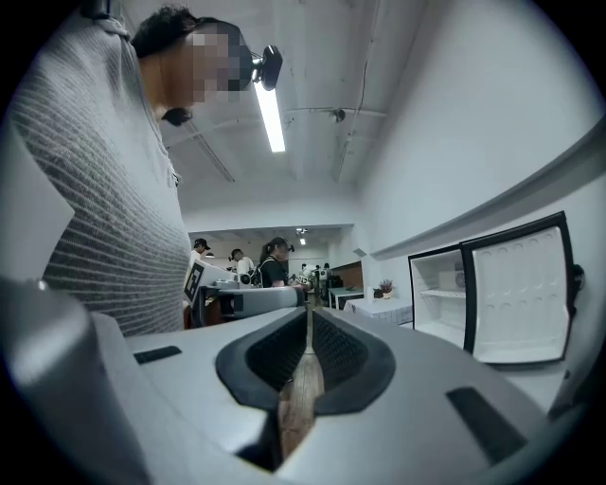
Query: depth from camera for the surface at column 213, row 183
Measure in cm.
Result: 291 cm
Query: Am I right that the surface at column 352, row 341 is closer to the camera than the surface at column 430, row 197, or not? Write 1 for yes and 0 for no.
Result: 1
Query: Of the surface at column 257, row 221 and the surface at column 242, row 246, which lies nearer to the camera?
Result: the surface at column 257, row 221
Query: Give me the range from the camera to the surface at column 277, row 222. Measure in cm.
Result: 274 cm
